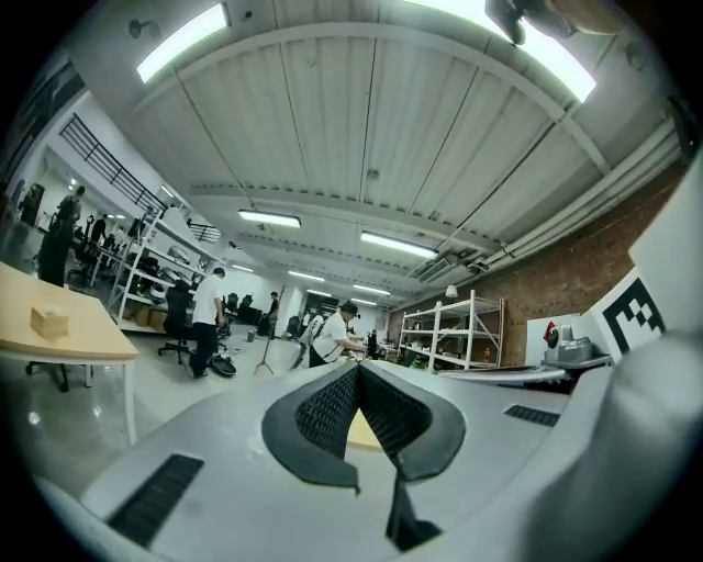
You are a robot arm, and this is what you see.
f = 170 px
Input: Depth reading at the spot at column 479, row 203?
Output: 1.68 m
Input: Can you measure the spot at column 272, row 281 to the spot at column 230, row 214?
Output: 2.47 m
Input: Depth estimate for the spot at column 230, row 214, please.
Output: 3.06 m
Input: how far away is the spot at column 425, row 147 from the spot at column 367, row 288
Output: 3.82 m
Input: what is distance of the spot at column 367, row 288 to the camera
Output: 4.78 m
Input: Which is nearer in depth, the spot at column 326, row 239 or the spot at column 389, row 231?
Output: the spot at column 389, row 231
